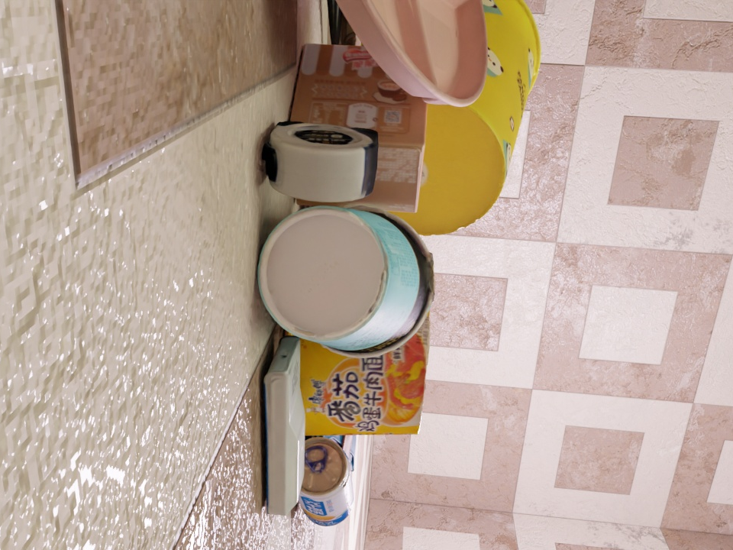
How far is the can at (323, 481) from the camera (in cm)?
63.7
